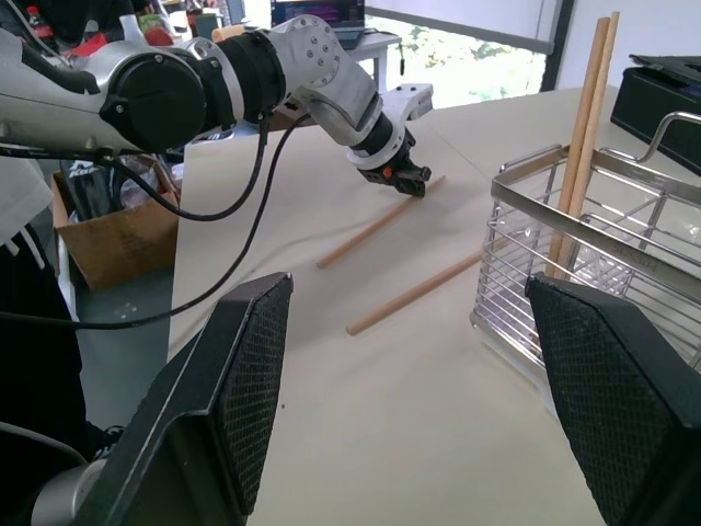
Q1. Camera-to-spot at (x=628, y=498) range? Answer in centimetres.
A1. about 6.4 cm

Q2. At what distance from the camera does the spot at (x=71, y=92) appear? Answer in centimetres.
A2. about 25.5 cm

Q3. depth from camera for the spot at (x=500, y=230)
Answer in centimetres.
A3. about 27.9 cm

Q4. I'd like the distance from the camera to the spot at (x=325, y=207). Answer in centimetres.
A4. about 50.5 cm

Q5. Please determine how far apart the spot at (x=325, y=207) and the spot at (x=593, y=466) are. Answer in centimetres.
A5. about 44.8 cm

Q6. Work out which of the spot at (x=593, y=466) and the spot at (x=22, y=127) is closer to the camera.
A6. the spot at (x=593, y=466)

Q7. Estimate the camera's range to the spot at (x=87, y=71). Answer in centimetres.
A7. about 26.4 cm

